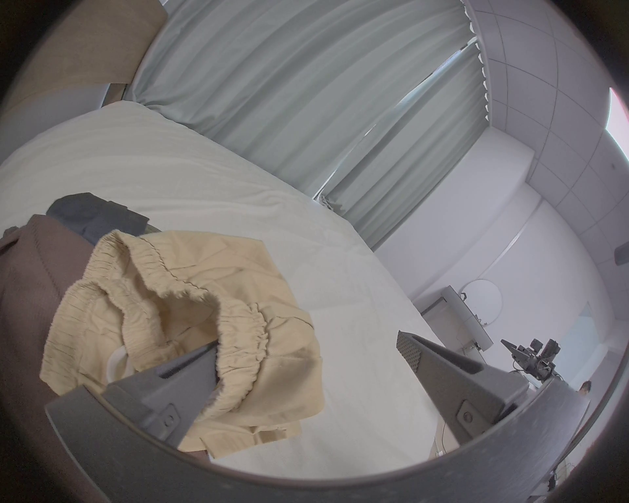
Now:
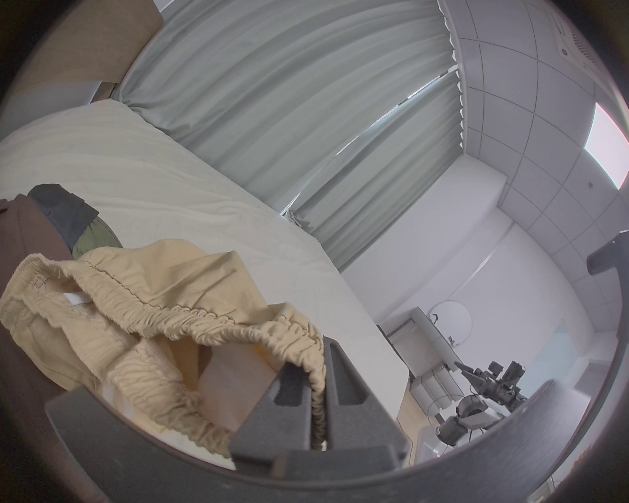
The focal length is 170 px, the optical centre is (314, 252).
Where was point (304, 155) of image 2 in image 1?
[334, 136]
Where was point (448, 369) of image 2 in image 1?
[479, 349]
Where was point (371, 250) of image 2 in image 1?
[401, 229]
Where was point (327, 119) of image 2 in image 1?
[355, 98]
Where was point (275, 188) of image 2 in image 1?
[307, 173]
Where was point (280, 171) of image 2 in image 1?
[311, 155]
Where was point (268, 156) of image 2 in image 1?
[298, 140]
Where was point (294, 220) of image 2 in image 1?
[326, 204]
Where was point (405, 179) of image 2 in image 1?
[434, 155]
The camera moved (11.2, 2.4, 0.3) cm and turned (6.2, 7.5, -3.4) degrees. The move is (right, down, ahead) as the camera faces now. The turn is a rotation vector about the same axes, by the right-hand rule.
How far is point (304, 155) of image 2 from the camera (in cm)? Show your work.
Same point in image 1: (334, 136)
Lens distortion: too large to triangulate
Depth ≈ 113.2 cm
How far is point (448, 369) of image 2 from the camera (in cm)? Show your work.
Same point in image 1: (479, 349)
Lens distortion: too large to triangulate
Depth ≈ 151.8 cm
